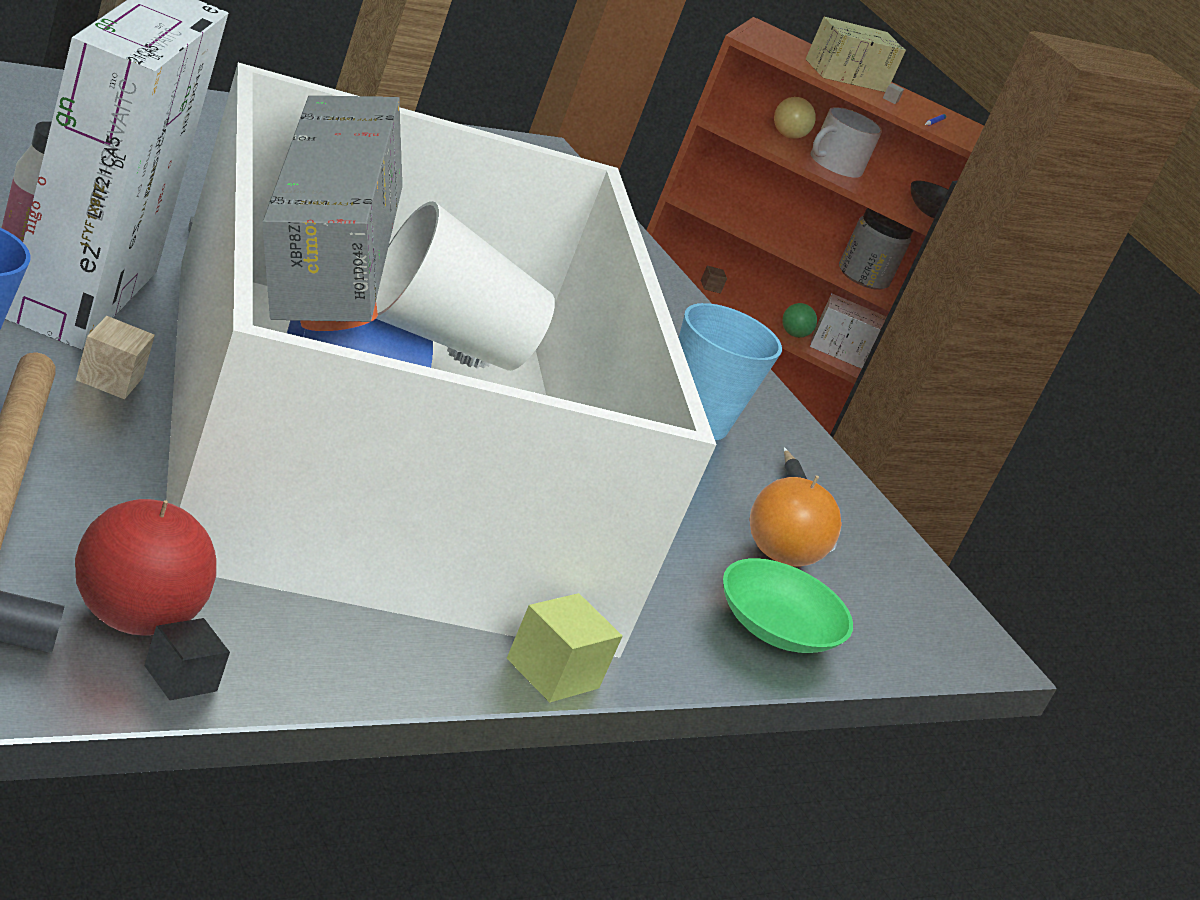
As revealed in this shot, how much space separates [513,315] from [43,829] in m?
1.098

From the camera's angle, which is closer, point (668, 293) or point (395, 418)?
point (395, 418)

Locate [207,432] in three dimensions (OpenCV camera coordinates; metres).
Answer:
(-0.229, -0.010, 1.169)

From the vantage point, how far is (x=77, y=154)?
4.339ft

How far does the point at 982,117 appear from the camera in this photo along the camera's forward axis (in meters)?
5.839

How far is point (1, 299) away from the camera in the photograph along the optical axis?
4.261 ft

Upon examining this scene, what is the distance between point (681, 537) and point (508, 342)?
0.645 feet

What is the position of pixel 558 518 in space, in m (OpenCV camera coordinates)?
(-0.026, 0.042, 1.238)

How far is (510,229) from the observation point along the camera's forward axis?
1561 mm

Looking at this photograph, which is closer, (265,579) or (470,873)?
(265,579)

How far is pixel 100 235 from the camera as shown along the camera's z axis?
53.01 inches

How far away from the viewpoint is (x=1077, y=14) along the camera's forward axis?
221.23 inches

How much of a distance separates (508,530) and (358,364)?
0.151 m

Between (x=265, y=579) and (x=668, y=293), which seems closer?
(x=265, y=579)

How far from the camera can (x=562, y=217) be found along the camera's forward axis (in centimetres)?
156.1

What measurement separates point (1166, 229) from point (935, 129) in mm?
2414

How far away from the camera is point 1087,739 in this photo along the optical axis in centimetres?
312.5

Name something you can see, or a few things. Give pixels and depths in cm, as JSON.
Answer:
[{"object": "box", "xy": [334, 210], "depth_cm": 127.6}]
